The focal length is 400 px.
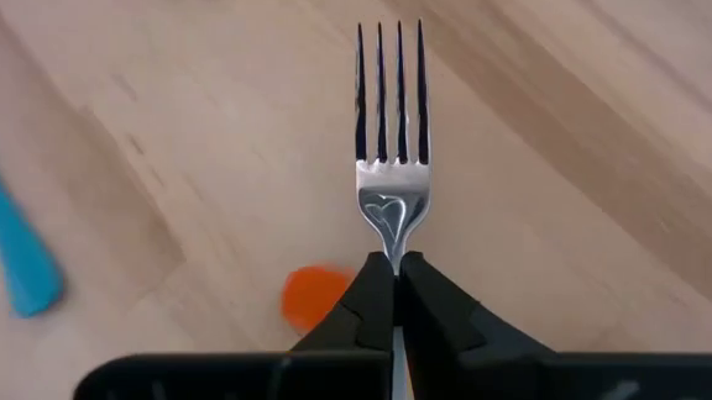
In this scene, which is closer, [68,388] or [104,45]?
[68,388]

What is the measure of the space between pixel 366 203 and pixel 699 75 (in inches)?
4.86

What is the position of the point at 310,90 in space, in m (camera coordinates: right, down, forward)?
(-0.016, -0.040, 0.146)

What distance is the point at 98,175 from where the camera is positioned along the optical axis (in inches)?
5.91

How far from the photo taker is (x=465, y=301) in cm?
7.6

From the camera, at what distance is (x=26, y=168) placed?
0.154 m

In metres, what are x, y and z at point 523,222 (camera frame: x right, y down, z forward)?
(0.055, 0.008, 0.131)

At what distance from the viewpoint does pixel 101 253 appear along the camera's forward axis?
0.476 feet

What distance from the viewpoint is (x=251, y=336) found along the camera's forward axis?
13.4 centimetres

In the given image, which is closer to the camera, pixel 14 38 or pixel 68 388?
pixel 68 388

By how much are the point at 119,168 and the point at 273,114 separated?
0.201 feet

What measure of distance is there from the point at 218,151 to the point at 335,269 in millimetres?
61

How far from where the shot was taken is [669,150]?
0.129 m

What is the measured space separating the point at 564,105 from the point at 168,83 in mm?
144

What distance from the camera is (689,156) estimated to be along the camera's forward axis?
128mm

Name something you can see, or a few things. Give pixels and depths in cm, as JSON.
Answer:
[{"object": "orange-handled fork", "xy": [393, 208], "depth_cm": 10.6}]

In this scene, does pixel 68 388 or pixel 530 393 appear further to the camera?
pixel 68 388

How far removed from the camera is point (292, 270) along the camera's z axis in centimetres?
13.6
